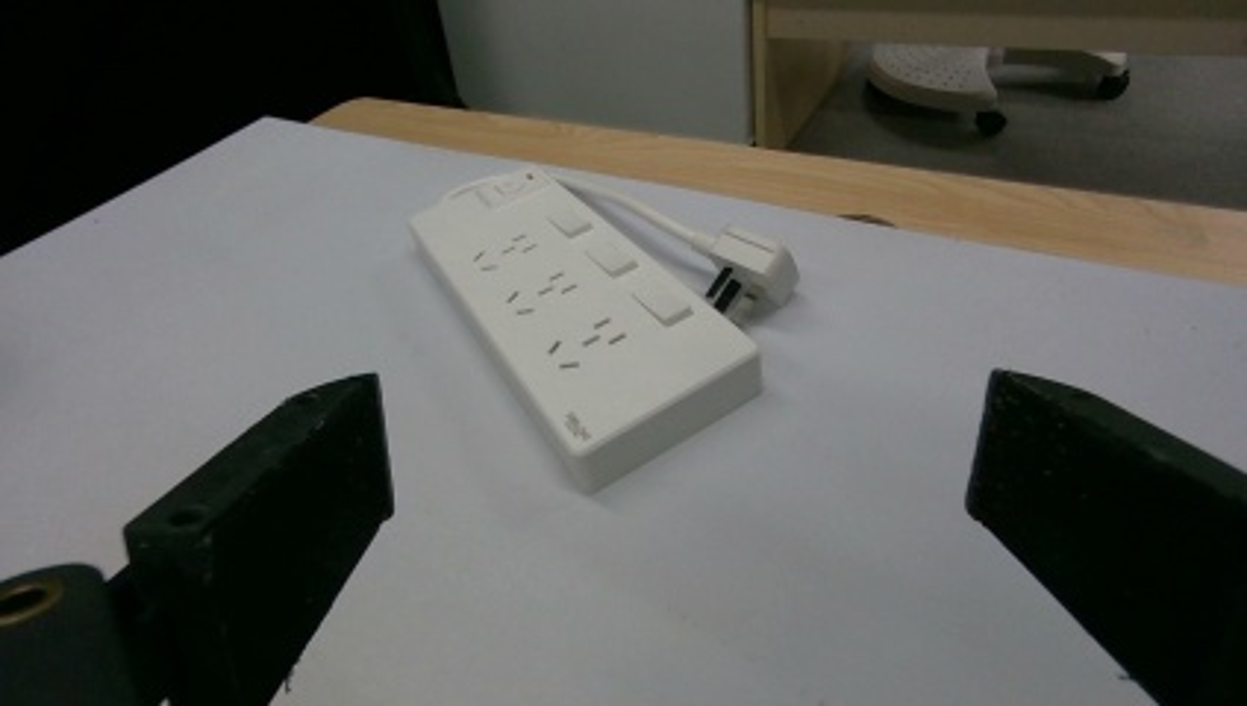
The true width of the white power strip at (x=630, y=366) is eighty-five millimetres.
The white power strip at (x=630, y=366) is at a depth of two hundred fifty-four millimetres.
